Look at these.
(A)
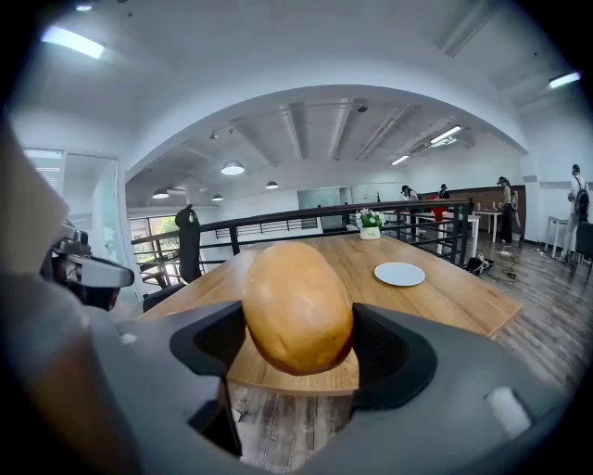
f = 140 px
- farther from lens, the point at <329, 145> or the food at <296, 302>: The point at <329, 145>.
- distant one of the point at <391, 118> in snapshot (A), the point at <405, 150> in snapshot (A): The point at <405, 150> in snapshot (A).
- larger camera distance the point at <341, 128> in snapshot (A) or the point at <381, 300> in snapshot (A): The point at <341, 128> in snapshot (A).
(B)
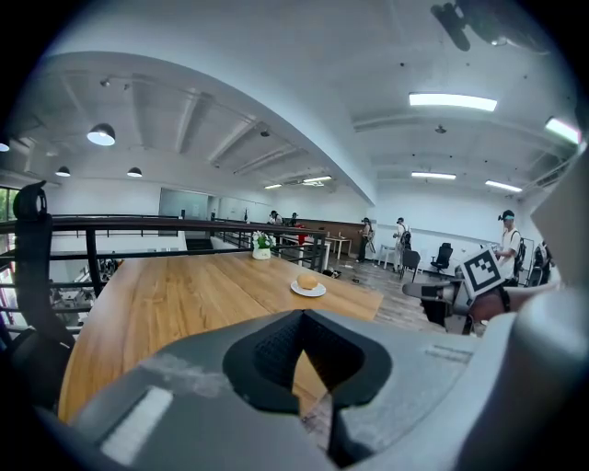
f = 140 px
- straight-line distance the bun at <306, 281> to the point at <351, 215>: 16.3 ft.
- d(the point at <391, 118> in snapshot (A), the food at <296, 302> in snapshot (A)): 16.1 ft.
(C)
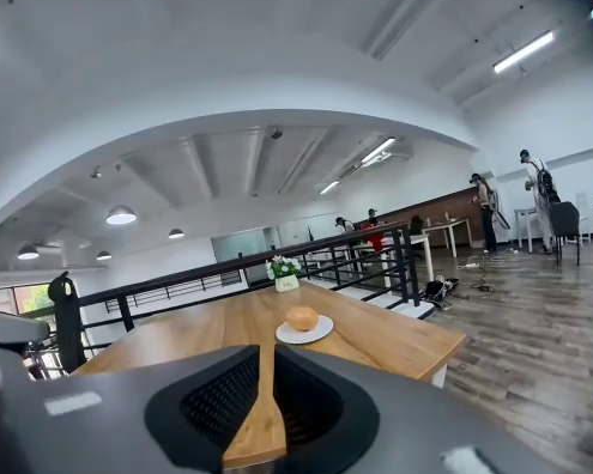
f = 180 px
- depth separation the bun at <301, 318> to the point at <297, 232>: 20.4 ft.
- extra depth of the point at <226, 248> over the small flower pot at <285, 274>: 16.8 ft.
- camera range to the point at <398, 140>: 13.5 ft.
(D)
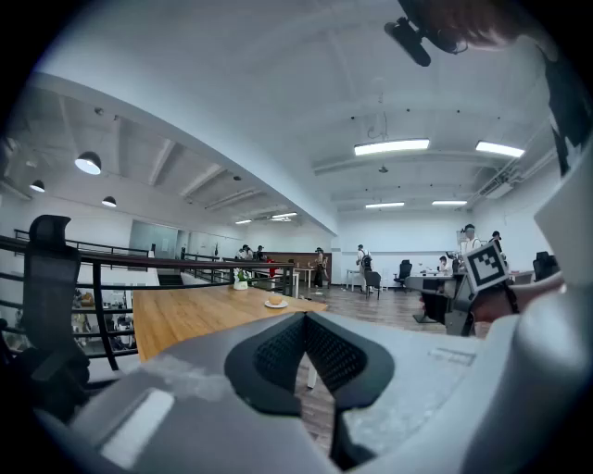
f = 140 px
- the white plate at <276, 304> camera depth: 2.8 ft.
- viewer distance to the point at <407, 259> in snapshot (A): 1.5 ft.
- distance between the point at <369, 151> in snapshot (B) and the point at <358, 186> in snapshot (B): 4.5 ft.
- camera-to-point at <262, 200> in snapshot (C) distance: 21.8 ft.
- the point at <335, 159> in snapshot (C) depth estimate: 17.7 ft.
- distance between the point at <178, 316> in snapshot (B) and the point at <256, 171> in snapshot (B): 21.7 ft.
